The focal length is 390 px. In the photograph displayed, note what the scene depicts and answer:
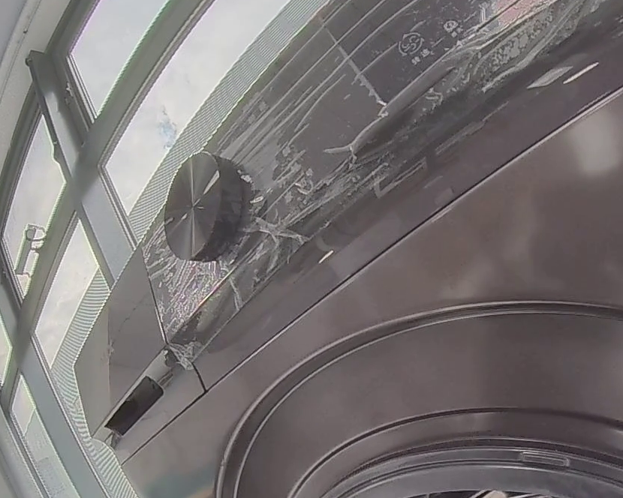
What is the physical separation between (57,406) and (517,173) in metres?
2.971

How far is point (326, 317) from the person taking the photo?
0.623 ft

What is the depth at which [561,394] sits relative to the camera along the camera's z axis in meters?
0.137

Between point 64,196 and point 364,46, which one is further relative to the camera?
point 64,196

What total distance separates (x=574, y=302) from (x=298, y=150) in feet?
0.449

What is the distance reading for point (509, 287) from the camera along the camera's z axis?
14.4cm

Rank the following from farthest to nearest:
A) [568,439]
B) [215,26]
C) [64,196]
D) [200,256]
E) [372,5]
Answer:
[64,196] → [215,26] → [200,256] → [372,5] → [568,439]

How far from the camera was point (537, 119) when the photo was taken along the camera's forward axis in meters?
0.135

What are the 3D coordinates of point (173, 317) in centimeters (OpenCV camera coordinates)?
(-8.9, 4.1, 24.5)

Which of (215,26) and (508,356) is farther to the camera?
(215,26)

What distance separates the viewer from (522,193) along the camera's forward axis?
13.9 centimetres

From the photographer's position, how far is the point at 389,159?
163 millimetres

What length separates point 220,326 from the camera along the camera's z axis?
0.227 meters

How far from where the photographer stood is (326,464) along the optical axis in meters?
0.206

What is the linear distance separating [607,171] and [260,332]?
0.180 meters

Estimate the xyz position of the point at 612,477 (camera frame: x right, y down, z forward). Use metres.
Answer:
(0.128, 0.089, 0.116)

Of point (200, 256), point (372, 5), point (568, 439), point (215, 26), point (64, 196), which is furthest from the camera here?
point (64, 196)

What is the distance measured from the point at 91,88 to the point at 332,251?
2098mm

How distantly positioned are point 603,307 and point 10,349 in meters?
3.372

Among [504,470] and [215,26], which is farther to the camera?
[215,26]

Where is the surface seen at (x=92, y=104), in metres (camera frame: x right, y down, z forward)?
(-1.039, -0.736, 1.790)

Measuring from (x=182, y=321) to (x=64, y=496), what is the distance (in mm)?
3306

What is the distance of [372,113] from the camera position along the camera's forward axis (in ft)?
0.540
